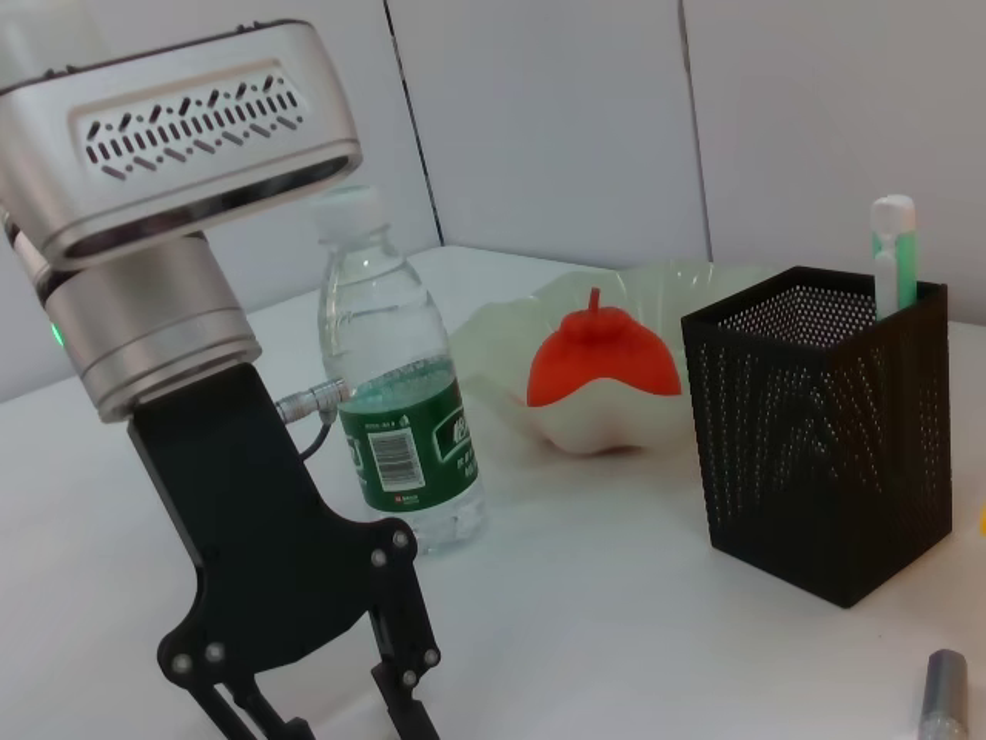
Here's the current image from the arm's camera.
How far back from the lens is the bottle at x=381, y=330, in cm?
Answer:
42.3 centimeters.
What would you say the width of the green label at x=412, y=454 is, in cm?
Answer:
I'd say 5.6 centimeters.
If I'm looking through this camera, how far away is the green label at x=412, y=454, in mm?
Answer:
Roughly 434 millimeters.
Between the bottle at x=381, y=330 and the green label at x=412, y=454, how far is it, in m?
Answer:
approx 0.060 meters
